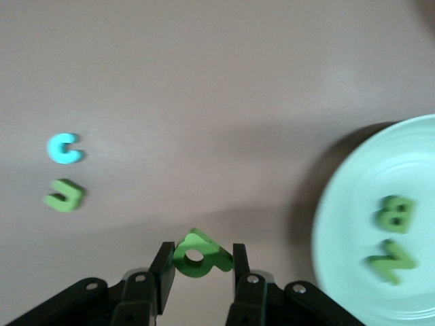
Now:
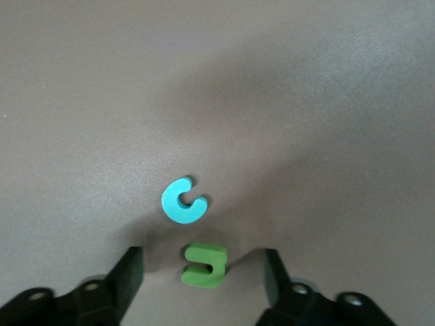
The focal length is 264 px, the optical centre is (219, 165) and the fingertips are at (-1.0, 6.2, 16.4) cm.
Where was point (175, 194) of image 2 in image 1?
[58, 141]
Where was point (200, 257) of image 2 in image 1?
[60, 188]
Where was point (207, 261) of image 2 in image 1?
[63, 192]
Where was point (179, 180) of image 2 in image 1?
[65, 134]
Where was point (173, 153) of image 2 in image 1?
[71, 117]
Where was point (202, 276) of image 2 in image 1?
[57, 201]
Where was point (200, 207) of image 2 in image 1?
[74, 156]
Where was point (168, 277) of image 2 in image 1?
[33, 194]
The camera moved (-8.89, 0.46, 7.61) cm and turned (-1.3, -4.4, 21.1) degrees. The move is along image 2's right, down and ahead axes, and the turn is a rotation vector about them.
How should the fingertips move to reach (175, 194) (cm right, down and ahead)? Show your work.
Same point in image 1: (58, 141)
Lens distortion: small
Without the rotation = (58, 141) rotated by (1.3, 4.4, -21.1) degrees = (85, 190)
Shift in x = 85 − 175 = -90 px
Pixels from centre = 85 − 219 = -134 px
Depth = (focal length × move right − pixels from centre × move ahead) ÷ shift = (264 × (-8.89) − (-134) × 7.61) ÷ (-90) = (-2346.96 − (-1019.74)) ÷ (-90) = -1327.22 ÷ (-90) = 14.7 cm
Right of the camera = (x − centre x) × depth ÷ focal length = (175 − 219) × 14.7 ÷ 264 = -2.4 cm
Down from the camera = (y − centre y) × depth ÷ focal length = (194 − 165) × 14.7 ÷ 264 = 1.6 cm
From the fingertips = (right, down, depth) − fingertips = (-2.4, 1.6, 14.7) − (-1.0, 6.2, 16.4) = (-1.4, -4.6, -1.7) cm
Would closing now pinch that exact spot? no
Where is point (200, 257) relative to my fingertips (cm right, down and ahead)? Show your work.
Same point in image 1: (60, 188)
Lens distortion: small
Without the rotation = (60, 188) rotated by (1.3, 4.4, -21.1) degrees = (103, 231)
Shift in x = 103 − 200 = -97 px
Pixels from centre = 103 − 219 = -116 px
Depth = (focal length × move right − pixels from centre × move ahead) ÷ shift = (264 × (-8.89) − (-116) × 7.61) ÷ (-97) = (-2346.96 − (-882.76)) ÷ (-97) = -1464.2 ÷ (-97) = 15.1 cm
Right of the camera = (x − centre x) × depth ÷ focal length = (200 − 219) × 15.1 ÷ 264 = -1.1 cm
Down from the camera = (y − centre y) × depth ÷ focal length = (257 − 165) × 15.1 ÷ 264 = 5.3 cm
From the fingertips = (right, down, depth) − fingertips = (-1.1, 5.3, 15.1) − (-1.0, 6.2, 16.4) = (-0.1, -0.9, -1.3) cm
Would closing now pinch that exact spot? maybe
